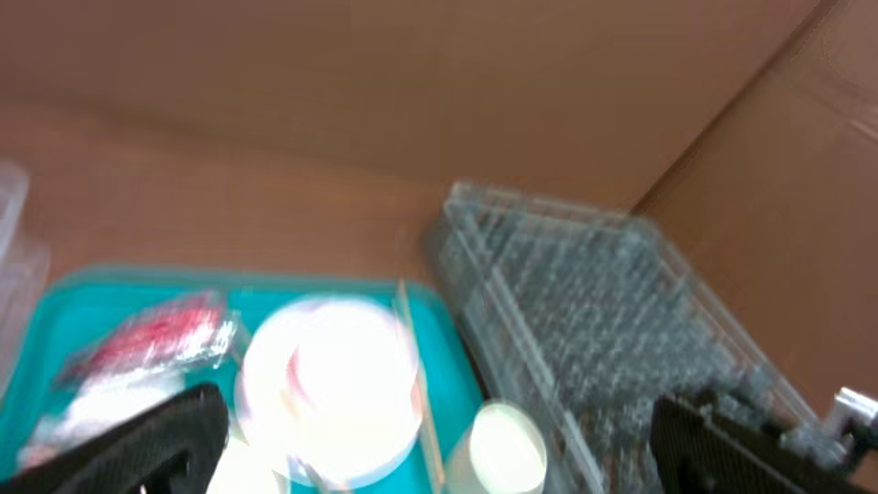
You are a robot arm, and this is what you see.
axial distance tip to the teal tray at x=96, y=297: 27.6 cm.
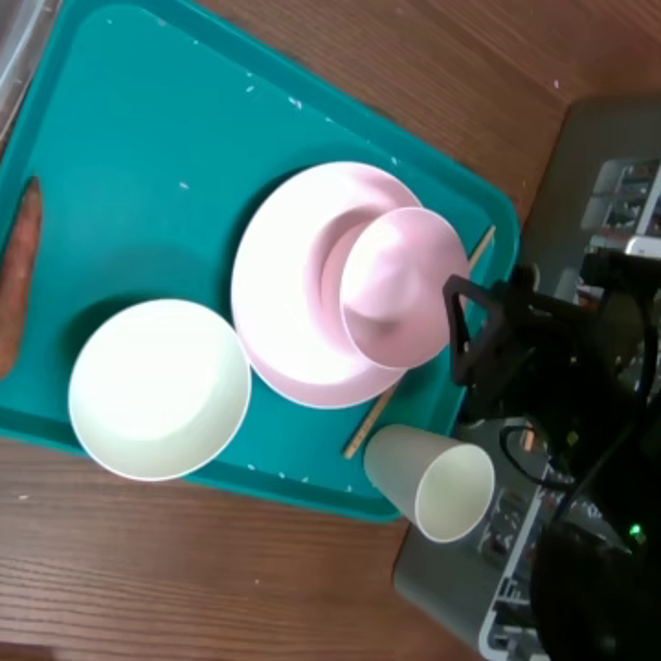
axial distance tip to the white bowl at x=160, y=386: 27.9 cm.
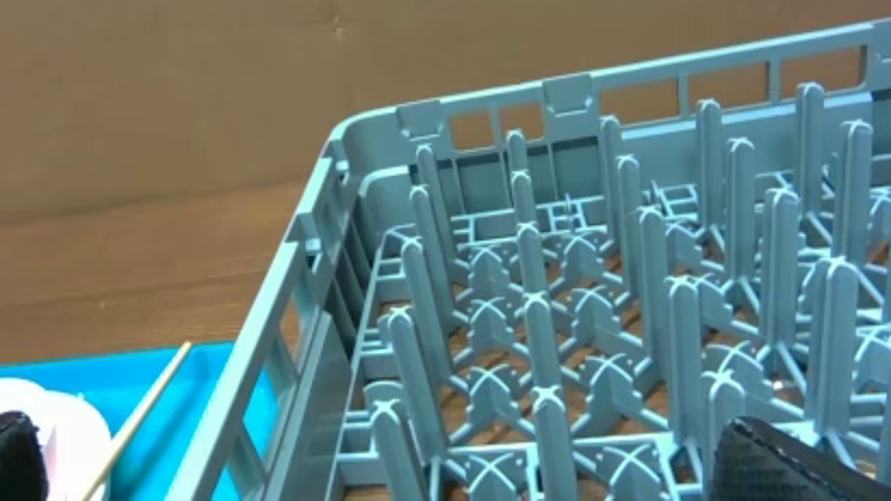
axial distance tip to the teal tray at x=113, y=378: 27.2 cm.
